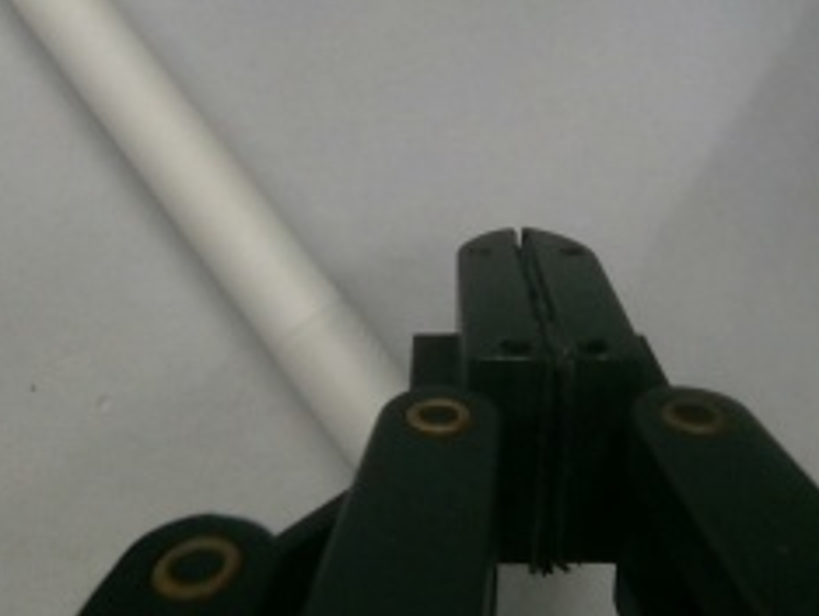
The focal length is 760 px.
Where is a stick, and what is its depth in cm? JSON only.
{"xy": [152, 148], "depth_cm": 12.0}
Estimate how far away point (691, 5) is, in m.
0.14
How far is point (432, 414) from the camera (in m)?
0.07
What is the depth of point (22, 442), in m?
0.10
